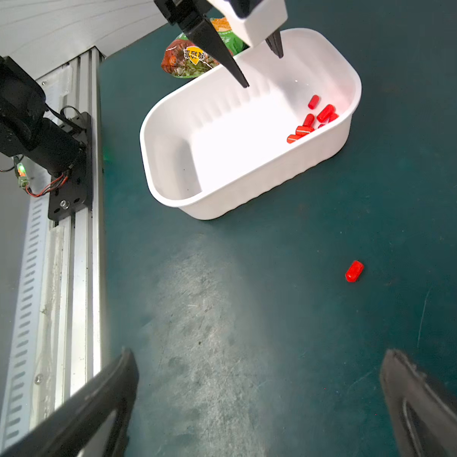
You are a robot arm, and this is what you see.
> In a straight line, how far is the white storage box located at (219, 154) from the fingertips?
~31.0 cm
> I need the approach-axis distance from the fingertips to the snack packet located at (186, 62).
~40.8 cm
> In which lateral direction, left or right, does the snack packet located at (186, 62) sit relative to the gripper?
left
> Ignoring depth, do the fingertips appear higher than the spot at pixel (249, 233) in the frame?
no
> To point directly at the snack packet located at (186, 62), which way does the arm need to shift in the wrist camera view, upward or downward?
up
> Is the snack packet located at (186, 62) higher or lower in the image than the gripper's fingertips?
higher
